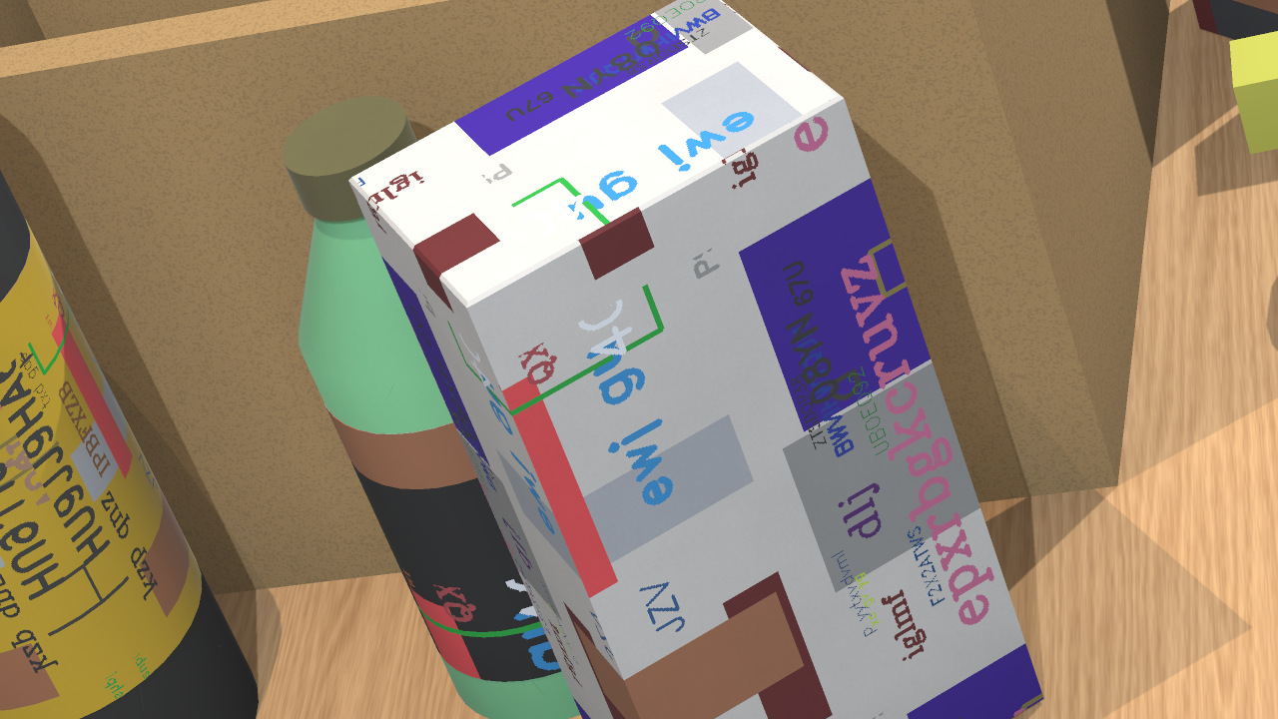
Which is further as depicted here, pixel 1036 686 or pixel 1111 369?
pixel 1111 369

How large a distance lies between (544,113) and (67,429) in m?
0.157

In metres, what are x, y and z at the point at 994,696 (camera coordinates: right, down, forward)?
(0.082, 0.078, 0.868)

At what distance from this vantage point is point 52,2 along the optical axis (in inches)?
49.23

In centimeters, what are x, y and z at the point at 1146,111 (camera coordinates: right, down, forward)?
(13.9, -6.8, 103.0)

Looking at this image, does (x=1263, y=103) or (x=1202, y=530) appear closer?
(x=1202, y=530)

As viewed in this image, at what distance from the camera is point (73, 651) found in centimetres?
90.6

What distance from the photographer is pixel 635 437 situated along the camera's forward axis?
0.790 m

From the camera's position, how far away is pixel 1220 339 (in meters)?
0.960

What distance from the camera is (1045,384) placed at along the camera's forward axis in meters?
0.911

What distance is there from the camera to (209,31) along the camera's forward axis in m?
0.891

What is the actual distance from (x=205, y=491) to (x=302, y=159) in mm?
157

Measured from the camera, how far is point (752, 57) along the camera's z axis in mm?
797

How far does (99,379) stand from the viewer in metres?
0.905

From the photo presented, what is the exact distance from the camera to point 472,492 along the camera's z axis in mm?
880

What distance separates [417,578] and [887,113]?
0.161 m

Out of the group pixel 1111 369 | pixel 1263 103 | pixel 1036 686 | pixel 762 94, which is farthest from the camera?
pixel 1263 103

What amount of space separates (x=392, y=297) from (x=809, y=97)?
0.416 ft

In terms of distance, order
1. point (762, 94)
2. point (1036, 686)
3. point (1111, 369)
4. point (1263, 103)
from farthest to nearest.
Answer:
point (1263, 103) → point (1111, 369) → point (1036, 686) → point (762, 94)

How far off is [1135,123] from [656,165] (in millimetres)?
272

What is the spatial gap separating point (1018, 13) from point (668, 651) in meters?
0.182

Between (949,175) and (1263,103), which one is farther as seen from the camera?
(1263,103)

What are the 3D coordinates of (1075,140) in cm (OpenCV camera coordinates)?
(10.9, -5.5, 93.4)
